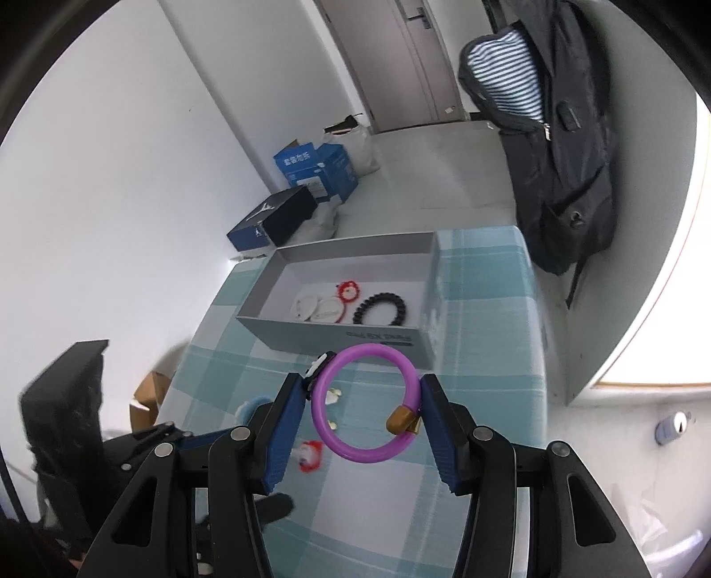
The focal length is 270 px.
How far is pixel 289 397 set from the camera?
95 mm

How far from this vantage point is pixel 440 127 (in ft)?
5.862

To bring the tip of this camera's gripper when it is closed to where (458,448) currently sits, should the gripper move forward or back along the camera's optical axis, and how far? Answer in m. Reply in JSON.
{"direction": "back", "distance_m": 0.060}

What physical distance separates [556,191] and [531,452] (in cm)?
37.5

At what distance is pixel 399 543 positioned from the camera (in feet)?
0.448

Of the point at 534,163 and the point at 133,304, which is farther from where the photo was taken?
the point at 133,304

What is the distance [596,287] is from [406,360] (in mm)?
482

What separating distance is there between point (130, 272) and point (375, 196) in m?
1.181

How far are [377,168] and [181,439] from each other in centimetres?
170.8

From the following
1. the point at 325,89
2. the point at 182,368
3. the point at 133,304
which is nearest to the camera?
the point at 182,368

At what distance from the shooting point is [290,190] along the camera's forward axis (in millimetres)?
1151

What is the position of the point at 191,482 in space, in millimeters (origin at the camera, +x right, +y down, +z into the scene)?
(-54, 54, 60)

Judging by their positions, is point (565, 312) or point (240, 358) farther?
point (565, 312)

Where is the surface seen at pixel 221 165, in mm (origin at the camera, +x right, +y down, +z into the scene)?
(-643, -652, 1003)

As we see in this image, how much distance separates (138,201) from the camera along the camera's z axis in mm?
708

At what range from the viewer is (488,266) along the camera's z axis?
9.99 inches

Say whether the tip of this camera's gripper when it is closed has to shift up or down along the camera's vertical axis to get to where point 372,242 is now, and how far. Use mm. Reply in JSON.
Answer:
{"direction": "up", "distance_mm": 98}

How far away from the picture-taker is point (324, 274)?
30.9 cm

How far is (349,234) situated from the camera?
1.176 metres

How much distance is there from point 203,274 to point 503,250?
1123mm

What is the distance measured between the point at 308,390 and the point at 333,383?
13.1cm

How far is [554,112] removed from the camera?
20.7 centimetres

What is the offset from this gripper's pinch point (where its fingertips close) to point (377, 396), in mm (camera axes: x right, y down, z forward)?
(11, 36, 89)

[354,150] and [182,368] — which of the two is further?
[354,150]

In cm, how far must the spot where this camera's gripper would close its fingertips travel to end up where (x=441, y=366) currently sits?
10.4

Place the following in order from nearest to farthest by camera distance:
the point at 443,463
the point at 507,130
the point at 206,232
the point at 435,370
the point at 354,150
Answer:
the point at 443,463, the point at 435,370, the point at 507,130, the point at 206,232, the point at 354,150

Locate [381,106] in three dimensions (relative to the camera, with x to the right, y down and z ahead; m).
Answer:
(0.162, -1.767, 1.921)
